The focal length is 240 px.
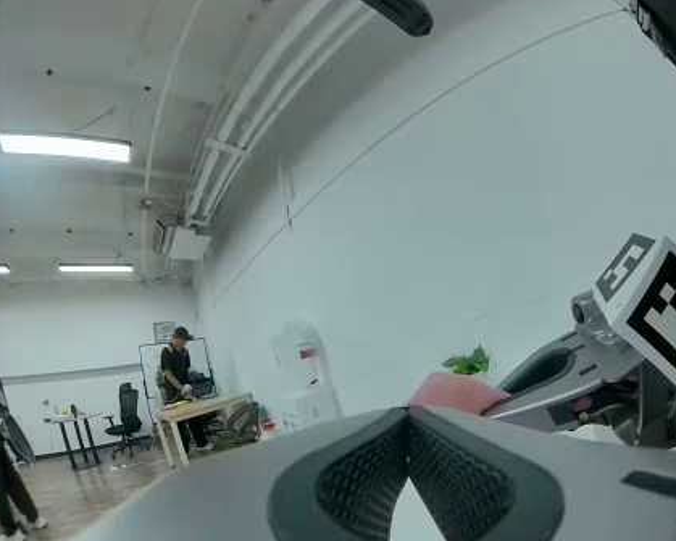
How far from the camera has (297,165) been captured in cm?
210.6

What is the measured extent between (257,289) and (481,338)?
2.215 meters

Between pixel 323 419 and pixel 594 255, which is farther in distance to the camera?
pixel 323 419

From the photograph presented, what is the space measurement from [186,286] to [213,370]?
2.102 meters

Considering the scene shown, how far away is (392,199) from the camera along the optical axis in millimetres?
1296

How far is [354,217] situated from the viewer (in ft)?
4.973

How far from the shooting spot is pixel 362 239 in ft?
4.767

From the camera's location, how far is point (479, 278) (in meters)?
0.907

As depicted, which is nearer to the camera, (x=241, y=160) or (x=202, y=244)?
(x=241, y=160)

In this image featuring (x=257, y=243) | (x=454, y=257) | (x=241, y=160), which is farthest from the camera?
(x=257, y=243)

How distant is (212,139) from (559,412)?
92.55 inches

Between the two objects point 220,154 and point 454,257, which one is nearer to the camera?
point 454,257

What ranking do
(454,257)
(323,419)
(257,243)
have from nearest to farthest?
(454,257) < (323,419) < (257,243)

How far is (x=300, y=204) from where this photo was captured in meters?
2.000

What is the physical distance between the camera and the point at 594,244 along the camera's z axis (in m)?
0.569

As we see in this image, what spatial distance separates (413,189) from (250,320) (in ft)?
7.360

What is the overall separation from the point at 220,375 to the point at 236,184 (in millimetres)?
2969

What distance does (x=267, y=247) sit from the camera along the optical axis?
7.979 ft

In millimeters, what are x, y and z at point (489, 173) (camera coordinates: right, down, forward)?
(633, -441, 896)

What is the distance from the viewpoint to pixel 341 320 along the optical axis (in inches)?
61.28

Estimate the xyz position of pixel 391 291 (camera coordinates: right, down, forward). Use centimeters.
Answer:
(27.8, 11.0, 126.5)

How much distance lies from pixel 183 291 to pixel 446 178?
18.972 ft

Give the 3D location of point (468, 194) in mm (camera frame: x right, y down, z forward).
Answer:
(565, -354, 969)
